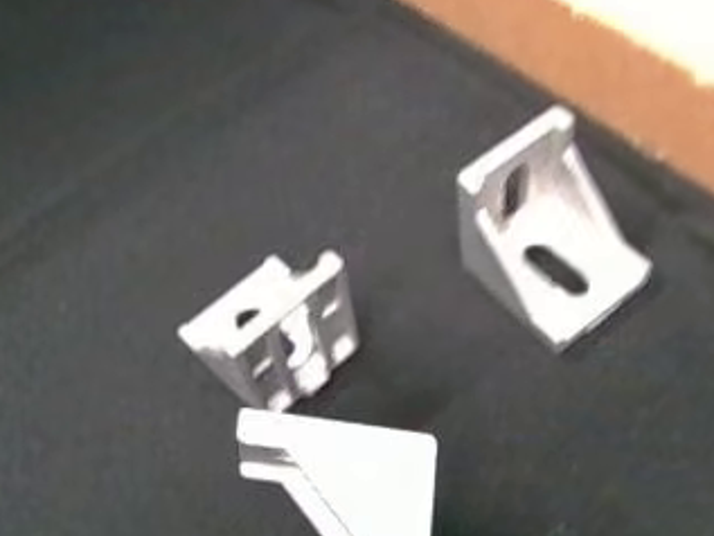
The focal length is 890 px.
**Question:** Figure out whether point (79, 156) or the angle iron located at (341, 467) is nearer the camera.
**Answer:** the angle iron located at (341, 467)

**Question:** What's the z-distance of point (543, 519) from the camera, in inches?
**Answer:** 8.5 inches

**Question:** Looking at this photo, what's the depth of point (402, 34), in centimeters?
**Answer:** 31.9 centimeters

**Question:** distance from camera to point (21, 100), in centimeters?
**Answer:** 32.2 centimeters

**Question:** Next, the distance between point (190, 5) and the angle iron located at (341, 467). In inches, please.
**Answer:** 9.3 inches

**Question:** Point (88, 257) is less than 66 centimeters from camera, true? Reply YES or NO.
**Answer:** YES

